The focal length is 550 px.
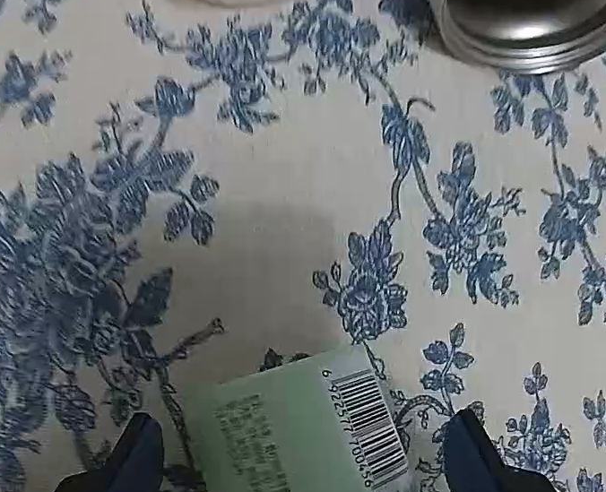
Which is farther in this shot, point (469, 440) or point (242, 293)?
point (242, 293)

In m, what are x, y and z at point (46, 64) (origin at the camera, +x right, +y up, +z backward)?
(-0.085, 0.061, -0.162)

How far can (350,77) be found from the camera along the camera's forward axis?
192 millimetres

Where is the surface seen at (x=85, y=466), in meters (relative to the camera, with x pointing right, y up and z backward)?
(-0.060, -0.060, -0.134)

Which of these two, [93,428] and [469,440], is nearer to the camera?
[469,440]

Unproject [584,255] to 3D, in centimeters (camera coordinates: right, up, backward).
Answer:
(11.3, -0.3, -20.1)

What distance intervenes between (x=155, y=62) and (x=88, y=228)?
0.061 m

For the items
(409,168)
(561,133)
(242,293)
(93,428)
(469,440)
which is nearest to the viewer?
(469,440)

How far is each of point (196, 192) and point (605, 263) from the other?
16.3 cm

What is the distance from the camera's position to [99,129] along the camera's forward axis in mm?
161

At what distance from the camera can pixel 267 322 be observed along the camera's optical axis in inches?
6.29

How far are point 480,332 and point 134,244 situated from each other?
0.115m

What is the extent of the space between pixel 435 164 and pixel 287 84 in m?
0.059

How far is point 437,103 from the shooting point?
199 millimetres

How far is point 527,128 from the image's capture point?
0.209 meters

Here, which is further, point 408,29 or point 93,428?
point 408,29

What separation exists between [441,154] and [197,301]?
101 millimetres

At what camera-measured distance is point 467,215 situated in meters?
0.190

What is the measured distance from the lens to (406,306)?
0.568 feet

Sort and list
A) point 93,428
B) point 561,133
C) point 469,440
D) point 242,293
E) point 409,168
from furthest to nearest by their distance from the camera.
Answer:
point 561,133 > point 409,168 > point 242,293 > point 93,428 > point 469,440

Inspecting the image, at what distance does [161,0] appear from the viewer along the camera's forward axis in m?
0.180

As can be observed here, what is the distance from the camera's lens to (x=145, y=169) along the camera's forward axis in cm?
16.2

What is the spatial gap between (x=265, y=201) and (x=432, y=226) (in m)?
0.058
